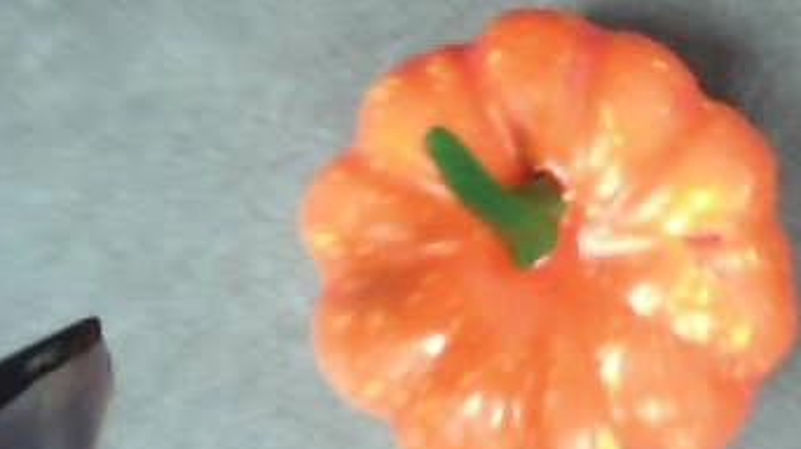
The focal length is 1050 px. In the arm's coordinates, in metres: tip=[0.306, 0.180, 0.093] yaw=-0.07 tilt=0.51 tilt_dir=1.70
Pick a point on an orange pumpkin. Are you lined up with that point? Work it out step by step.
Orange pumpkin: pixel (544, 235)
Going straight down, the gripper lands at: (499, 336)
Gap right in the image ≈ 0.007 m
Gap up in the image ≈ 0.016 m
Image right, in the arm's axes = (cos(yaw), sin(yaw)) = (cos(-0.07), sin(-0.07)) = (0.998, -0.070)
Image up, in the arm's axes = (-sin(yaw), cos(yaw)) = (0.070, 0.998)
Move = gap right × image right + gap up × image up = 0.007 × (0.998, -0.070) + 0.016 × (0.070, 0.998) = (0.008, 0.015) m
New position = tip + move = (0.306, 0.180) + (0.008, 0.015) = (0.314, 0.195) m
Distance to move = √(0.008² + 0.015²) = 0.017 m
Lined up (within 0.02 m)? 0.017 < 0.02, so yes
